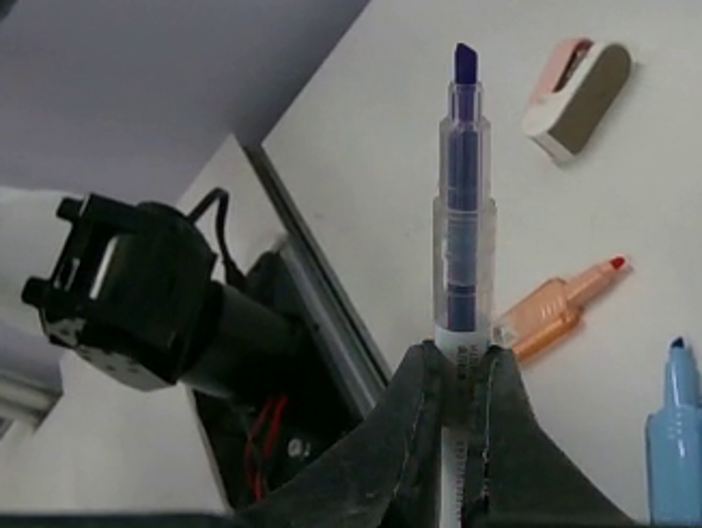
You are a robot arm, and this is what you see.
How much extra depth does pixel (11,121) have over pixel (511,302)? Reply in plain English.
Answer: Pixel (11,121) is farther from the camera than pixel (511,302) by 30.0 cm.
Is pixel (278,341) nearer to the camera than pixel (487,412), or the other way round? Reply in plain English.
Answer: In this photo, of pixel (487,412) and pixel (278,341), the one closer to the camera is pixel (487,412).
Pixel (556,210): more than 80 cm from the lens or not? Answer yes or no.
Answer: No.
